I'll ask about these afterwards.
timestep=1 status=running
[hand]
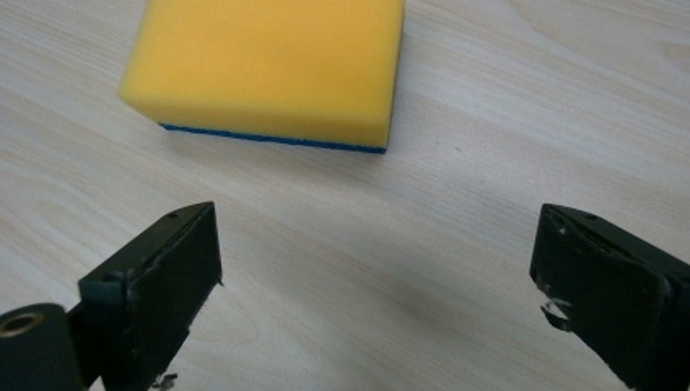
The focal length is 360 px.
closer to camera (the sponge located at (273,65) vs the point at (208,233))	point at (208,233)
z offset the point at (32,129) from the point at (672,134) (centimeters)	3
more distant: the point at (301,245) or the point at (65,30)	point at (65,30)
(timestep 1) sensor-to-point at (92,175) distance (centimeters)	17
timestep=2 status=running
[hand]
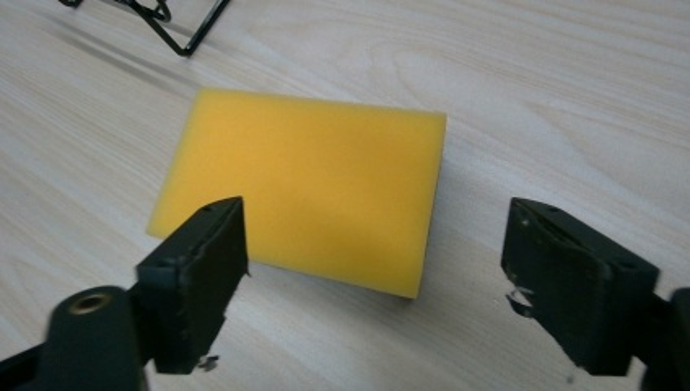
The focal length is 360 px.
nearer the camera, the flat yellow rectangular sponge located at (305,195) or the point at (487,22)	flat yellow rectangular sponge located at (305,195)
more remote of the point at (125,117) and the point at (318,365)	point at (125,117)
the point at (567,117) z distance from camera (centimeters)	16
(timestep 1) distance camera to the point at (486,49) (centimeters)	17
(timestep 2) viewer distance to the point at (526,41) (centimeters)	17
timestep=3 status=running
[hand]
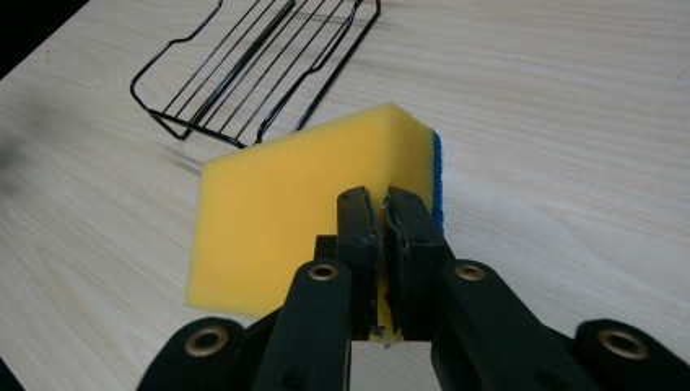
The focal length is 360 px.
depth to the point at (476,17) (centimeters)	30
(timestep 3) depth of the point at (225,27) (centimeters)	39
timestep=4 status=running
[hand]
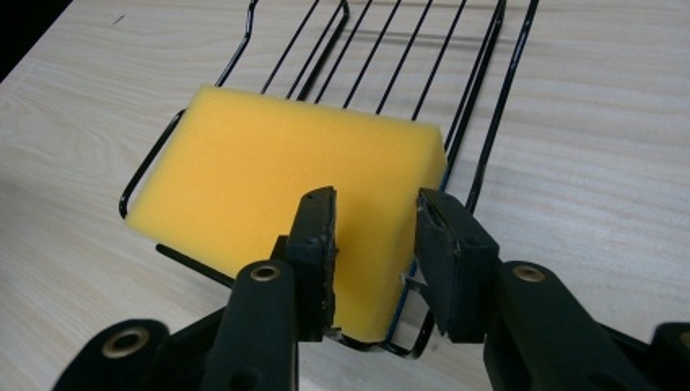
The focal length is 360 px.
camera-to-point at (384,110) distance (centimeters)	21
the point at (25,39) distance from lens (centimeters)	43
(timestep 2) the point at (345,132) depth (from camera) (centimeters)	14
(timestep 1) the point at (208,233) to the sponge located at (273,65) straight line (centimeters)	8
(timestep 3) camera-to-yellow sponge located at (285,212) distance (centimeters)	14
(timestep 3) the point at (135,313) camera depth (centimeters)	25
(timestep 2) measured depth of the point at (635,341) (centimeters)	6
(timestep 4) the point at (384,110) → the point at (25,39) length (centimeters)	49
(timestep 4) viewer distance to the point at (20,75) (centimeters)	37
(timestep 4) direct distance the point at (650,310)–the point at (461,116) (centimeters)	12
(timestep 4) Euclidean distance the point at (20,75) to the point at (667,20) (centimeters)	54
